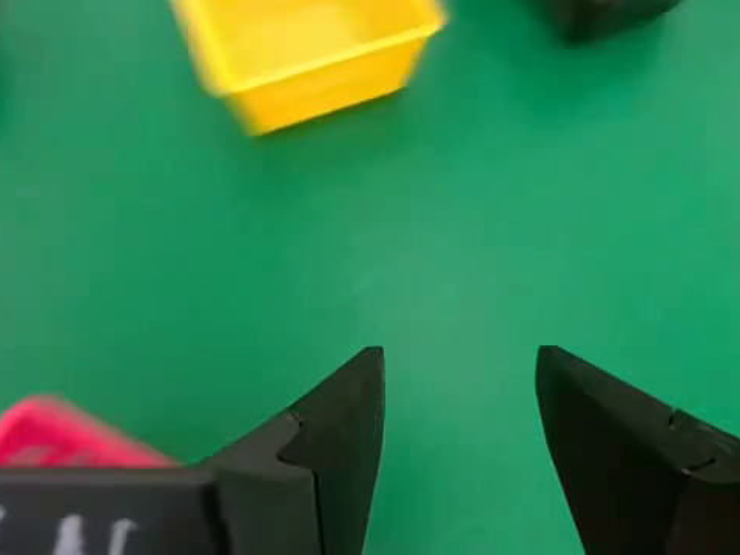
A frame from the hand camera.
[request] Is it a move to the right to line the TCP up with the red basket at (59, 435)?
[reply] No
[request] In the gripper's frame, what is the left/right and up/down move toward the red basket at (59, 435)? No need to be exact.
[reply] 13 centimetres left, then 5 centimetres down
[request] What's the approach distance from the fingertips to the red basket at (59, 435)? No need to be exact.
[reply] 4 centimetres
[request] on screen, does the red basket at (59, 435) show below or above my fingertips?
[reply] Below
